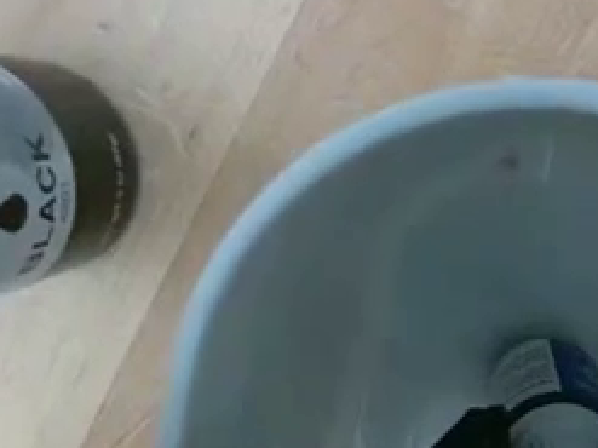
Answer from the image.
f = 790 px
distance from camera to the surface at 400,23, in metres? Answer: 0.131 metres.
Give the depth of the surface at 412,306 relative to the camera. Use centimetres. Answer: 13.3 centimetres.
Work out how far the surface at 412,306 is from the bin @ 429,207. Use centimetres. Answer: 1.7 centimetres.
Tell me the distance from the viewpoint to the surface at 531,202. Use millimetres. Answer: 125 millimetres.
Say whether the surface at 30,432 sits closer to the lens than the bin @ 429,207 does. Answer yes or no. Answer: No.
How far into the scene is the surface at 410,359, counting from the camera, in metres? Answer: 0.135 metres.
